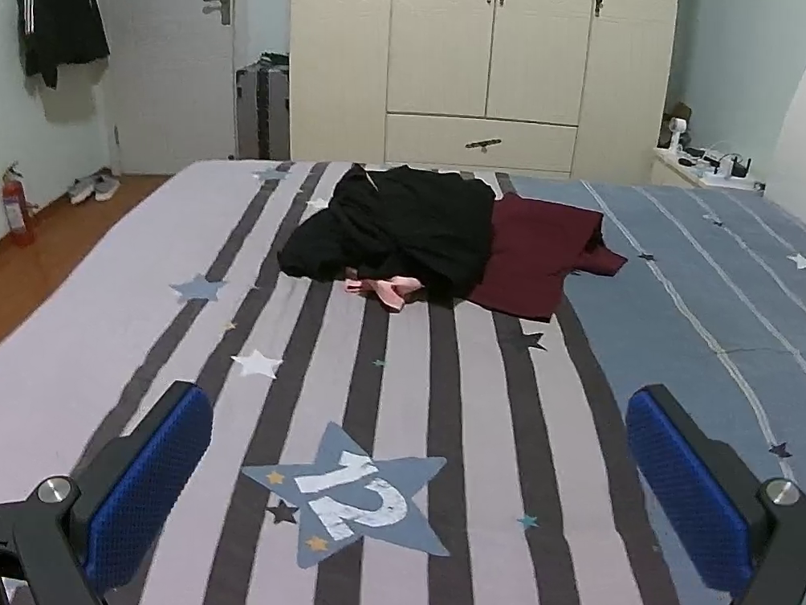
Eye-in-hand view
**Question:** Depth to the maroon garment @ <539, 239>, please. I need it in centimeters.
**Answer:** 91.4 centimeters

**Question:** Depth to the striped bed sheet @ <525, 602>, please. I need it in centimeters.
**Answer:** 34.1 centimeters

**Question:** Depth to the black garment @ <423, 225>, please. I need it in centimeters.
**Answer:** 78.5 centimeters

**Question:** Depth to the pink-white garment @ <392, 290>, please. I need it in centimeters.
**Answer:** 75.7 centimeters

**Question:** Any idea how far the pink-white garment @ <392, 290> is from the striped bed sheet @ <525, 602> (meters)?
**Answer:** 0.500 meters

